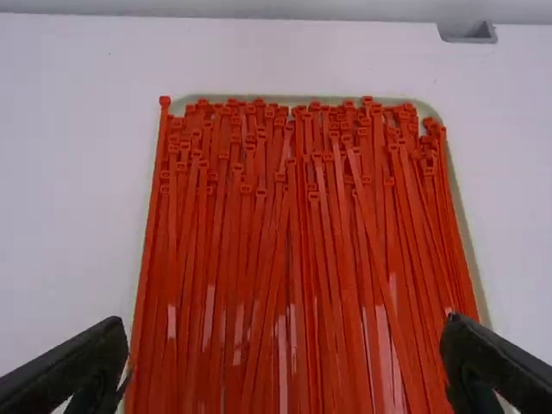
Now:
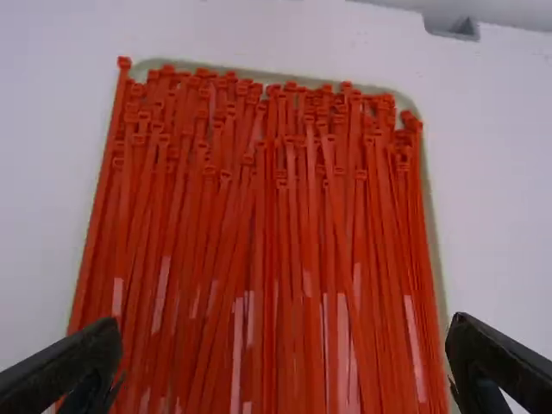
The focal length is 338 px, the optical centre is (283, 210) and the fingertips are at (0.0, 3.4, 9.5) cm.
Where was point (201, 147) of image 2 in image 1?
[237, 169]
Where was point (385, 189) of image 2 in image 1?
[414, 193]
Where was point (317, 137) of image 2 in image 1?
[343, 150]
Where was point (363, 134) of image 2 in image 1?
[387, 143]
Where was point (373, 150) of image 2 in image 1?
[398, 158]
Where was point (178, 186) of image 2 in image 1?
[218, 206]
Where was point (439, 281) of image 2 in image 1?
[477, 281]
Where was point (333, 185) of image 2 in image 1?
[362, 194]
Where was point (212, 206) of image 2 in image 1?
[250, 222]
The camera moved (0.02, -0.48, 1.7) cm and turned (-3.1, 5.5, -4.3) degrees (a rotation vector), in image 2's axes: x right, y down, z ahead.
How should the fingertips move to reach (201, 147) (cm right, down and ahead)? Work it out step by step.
Same point in image 1: (237, 169)
Lens distortion: small
Without the rotation = (237, 169) rotated by (3.1, -5.5, 4.3) degrees = (207, 145)
Parallax in x = 207 - 201 = 6 px, too small to triangulate
Depth by eye ≈ 25.9 cm
Right of the camera = (x - centre x) · depth / focal length = (201 - 283) · 25.9 / 338 = -6.3 cm
Down from the camera = (y - centre y) · depth / focal length = (147 - 210) · 25.9 / 338 = -4.8 cm
From the fingertips = (right, down, depth) - fingertips = (-6.3, -4.8, 25.9) - (0.0, 3.4, 9.5) = (-6.3, -8.2, 16.4) cm
Between the fingers? no
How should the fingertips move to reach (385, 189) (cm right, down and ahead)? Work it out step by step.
Same point in image 1: (414, 193)
Lens distortion: small
Without the rotation = (414, 193) rotated by (3.1, -5.5, 4.3) degrees = (380, 184)
Parallax in x = 380 - 385 = -5 px, too small to triangulate
Depth by eye ≈ 27.6 cm
Right of the camera = (x - centre x) · depth / focal length = (385 - 283) · 27.6 / 338 = 8.3 cm
Down from the camera = (y - centre y) · depth / focal length = (189 - 210) · 27.6 / 338 = -1.7 cm
From the fingertips = (right, down, depth) - fingertips = (8.3, -1.7, 27.6) - (0.0, 3.4, 9.5) = (8.3, -5.1, 18.1) cm
Between the fingers? no
